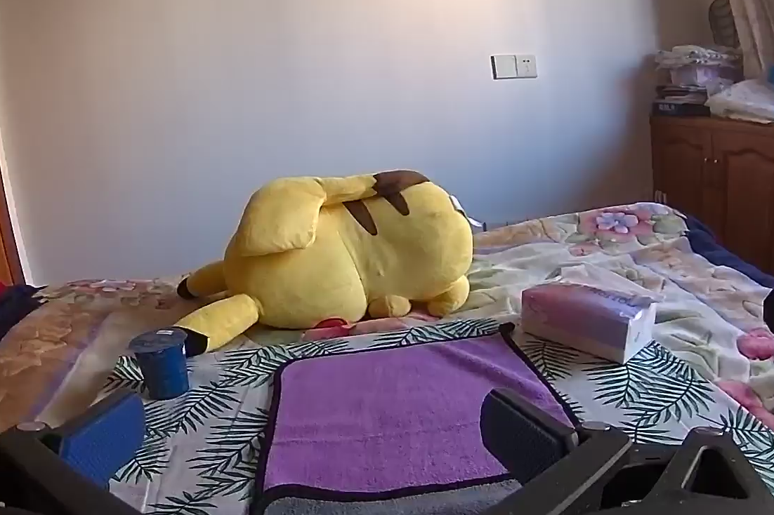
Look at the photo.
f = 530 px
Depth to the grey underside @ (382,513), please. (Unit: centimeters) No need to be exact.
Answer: 33 cm.
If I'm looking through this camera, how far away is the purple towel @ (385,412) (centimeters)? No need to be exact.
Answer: 48 cm.
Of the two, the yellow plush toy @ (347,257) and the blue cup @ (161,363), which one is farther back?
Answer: The yellow plush toy.
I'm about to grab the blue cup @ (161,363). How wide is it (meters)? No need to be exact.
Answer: 0.05 m.
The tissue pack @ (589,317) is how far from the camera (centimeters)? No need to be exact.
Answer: 52 cm.
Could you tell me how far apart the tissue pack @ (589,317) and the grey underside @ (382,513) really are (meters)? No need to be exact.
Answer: 0.34 m.
